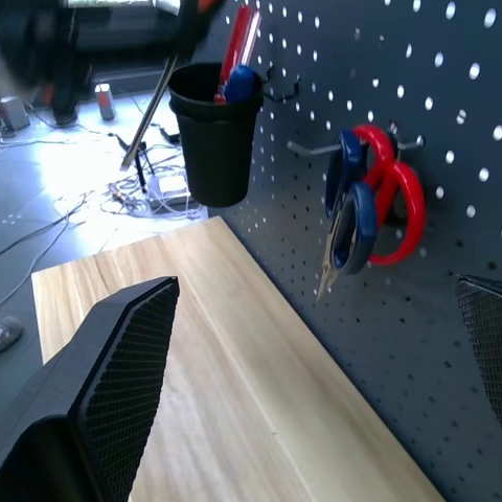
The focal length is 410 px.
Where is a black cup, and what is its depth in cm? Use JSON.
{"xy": [214, 131], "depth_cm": 34.0}
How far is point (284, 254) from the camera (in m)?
0.501
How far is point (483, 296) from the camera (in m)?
0.093
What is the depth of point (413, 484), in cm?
36.0
